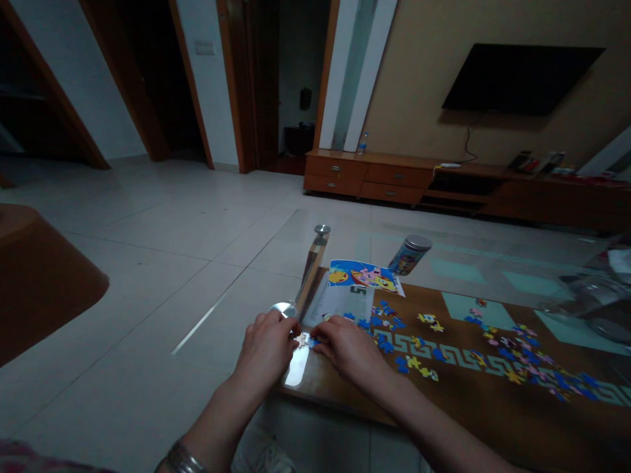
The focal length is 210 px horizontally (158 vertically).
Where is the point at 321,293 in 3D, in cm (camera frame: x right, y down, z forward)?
(2.1, 28.6, 78.1)

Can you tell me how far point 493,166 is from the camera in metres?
1.680

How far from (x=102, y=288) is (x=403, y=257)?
112.3 cm

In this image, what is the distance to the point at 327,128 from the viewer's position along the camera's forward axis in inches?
64.91

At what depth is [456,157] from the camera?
1.664 meters

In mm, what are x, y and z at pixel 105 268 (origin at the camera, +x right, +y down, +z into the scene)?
(-986, 202, 936)

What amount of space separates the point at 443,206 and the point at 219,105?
2.258 meters

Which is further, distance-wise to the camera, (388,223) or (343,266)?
(388,223)

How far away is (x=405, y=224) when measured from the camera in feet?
4.833

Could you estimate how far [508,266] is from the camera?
570 millimetres

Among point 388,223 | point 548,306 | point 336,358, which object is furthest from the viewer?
point 388,223

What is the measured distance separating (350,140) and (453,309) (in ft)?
5.906

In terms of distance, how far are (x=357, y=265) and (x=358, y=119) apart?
5.609 feet

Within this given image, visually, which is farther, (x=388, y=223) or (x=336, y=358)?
(x=388, y=223)

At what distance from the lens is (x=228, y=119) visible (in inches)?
72.11

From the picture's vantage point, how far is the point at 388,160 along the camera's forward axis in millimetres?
1682

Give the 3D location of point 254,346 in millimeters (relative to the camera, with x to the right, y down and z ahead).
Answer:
(-76, 182, 255)

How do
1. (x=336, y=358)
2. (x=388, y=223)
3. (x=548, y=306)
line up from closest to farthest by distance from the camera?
(x=336, y=358) → (x=548, y=306) → (x=388, y=223)

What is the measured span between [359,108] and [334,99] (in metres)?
0.205

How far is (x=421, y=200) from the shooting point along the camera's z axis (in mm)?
1680

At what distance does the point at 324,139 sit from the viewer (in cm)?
173.5

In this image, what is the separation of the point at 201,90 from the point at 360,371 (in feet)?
8.370

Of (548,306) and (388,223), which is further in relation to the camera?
(388,223)
